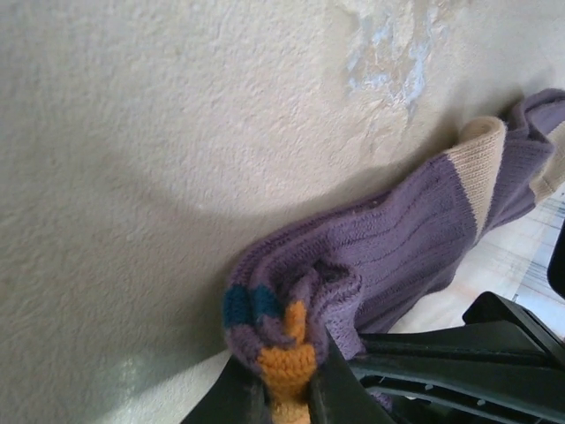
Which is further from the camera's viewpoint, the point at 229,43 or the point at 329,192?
the point at 329,192

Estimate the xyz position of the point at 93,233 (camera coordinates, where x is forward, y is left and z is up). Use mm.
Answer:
(57, 31, -4)

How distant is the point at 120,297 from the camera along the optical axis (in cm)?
6.5

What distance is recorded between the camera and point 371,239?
4.25 inches

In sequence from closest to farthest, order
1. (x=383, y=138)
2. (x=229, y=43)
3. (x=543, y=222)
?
(x=229, y=43)
(x=383, y=138)
(x=543, y=222)

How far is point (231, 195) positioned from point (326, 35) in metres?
0.040

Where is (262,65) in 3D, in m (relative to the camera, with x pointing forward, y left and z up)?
(0.067, 0.003, 0.028)

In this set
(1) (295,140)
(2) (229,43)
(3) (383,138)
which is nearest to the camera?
(2) (229,43)

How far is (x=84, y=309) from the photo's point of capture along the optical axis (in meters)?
0.061

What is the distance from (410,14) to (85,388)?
4.63 inches

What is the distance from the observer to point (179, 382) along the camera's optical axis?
8.7 cm

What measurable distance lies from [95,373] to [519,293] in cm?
75.7

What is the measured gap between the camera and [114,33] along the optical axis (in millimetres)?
48

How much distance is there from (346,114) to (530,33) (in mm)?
131

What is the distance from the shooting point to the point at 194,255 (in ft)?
0.242

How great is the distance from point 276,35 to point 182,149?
29 millimetres

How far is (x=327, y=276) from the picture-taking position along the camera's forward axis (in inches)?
3.58

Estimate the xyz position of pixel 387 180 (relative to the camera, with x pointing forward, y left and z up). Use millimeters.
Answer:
(118, -37, 10)

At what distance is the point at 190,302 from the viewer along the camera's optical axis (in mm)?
78

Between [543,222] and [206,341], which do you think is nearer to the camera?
[206,341]

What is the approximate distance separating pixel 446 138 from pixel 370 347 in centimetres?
8.8

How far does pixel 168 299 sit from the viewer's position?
0.241 ft
